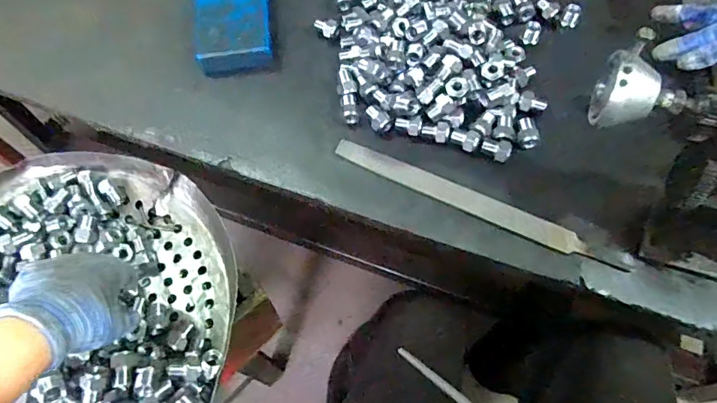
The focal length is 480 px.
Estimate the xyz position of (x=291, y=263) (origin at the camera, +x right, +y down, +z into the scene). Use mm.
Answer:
(-159, 145, 1112)

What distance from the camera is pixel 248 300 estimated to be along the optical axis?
50.8cm

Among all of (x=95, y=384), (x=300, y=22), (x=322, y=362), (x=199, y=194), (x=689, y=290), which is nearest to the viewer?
(x=95, y=384)

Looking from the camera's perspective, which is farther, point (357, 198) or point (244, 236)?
point (244, 236)

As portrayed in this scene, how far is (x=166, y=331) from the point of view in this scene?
47.8 centimetres

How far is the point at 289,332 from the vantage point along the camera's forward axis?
1.013m

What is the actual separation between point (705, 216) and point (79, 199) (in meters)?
0.638

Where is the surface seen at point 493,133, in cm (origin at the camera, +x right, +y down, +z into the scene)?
(14.1, -7.2, 50.7)

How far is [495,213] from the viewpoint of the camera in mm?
481

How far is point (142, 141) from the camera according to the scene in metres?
0.537

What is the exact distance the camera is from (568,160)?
1.666 feet

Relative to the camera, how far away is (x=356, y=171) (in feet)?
1.648

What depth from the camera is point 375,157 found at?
50.4 centimetres

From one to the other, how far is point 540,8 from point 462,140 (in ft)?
0.752

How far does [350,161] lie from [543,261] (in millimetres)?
214

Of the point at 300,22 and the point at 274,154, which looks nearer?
the point at 274,154

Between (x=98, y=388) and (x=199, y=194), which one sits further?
(x=199, y=194)

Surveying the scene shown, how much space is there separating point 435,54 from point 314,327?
68.3 centimetres

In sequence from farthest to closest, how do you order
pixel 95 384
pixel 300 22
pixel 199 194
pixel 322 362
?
pixel 322 362 > pixel 300 22 > pixel 199 194 > pixel 95 384

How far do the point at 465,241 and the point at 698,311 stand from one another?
21.4 centimetres

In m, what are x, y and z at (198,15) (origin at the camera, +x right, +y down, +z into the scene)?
(-0.199, -0.232, 0.576)

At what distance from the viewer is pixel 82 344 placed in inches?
13.08

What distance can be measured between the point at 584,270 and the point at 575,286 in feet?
0.059
